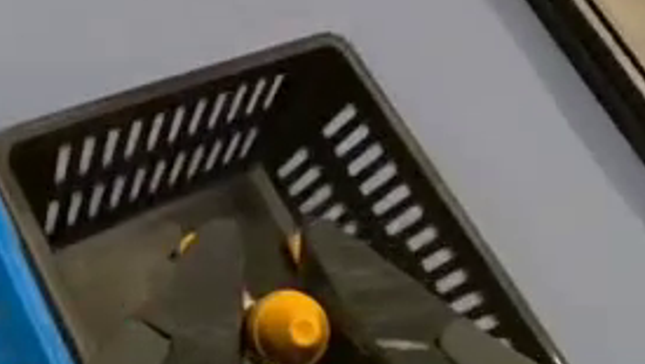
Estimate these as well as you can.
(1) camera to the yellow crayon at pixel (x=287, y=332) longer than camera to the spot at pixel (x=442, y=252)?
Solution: No.
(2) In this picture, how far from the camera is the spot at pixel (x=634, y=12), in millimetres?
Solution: ~2048 mm.
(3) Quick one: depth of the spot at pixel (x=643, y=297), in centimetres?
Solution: ~31.0 cm.
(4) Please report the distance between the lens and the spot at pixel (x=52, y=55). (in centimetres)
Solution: ~23.6 cm.
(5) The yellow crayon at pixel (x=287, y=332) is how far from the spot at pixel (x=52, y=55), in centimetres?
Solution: ~18.2 cm.
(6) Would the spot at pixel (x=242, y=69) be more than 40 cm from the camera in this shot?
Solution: No.
